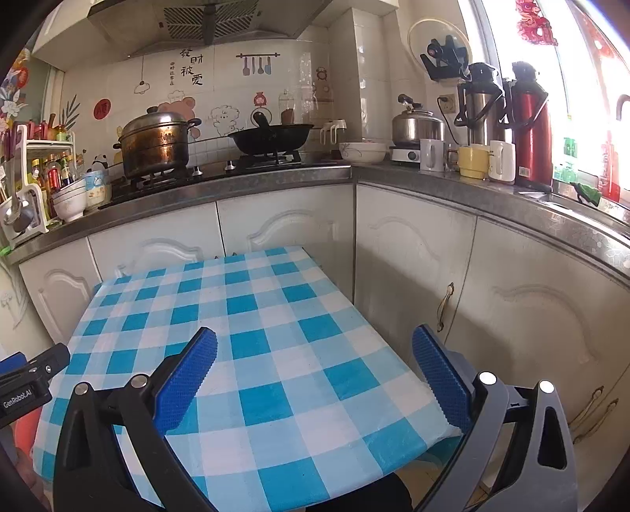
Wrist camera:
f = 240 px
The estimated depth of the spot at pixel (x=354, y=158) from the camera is 74.9 centimeters.
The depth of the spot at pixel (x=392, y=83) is 87.5 centimeters.
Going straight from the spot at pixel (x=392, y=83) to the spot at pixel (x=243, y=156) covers 76.9 centimeters.
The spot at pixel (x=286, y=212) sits 67.5 centimeters from the camera.
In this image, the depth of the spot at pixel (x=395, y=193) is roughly 56.2 centimeters.
